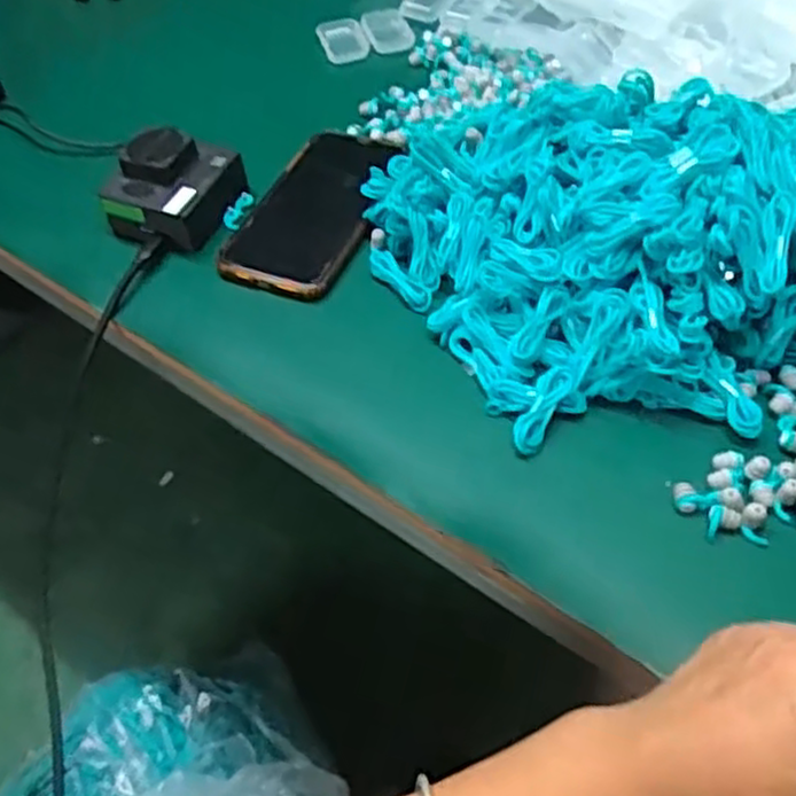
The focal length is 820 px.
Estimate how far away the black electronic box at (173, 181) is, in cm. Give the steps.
Opposite edges: (127, 142), (247, 191)
Actual span parallel to the image plane ≈ 8.9 cm
Span in the image = √((247 - 127)² + (191 - 142)²) = 130 px
Distance = focal length · actual span / span in the image = 820 · 8.9 / 130 = 56.1 cm
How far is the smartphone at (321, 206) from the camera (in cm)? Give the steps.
Opposite edges: (363, 138), (261, 289)
Actual span parallel to the image plane ≈ 12.4 cm
Span in the image = √((363 - 261)² + (289 - 138)²) = 182 px
Distance = focal length · actual span / span in the image = 820 · 12.4 / 182 = 55.9 cm
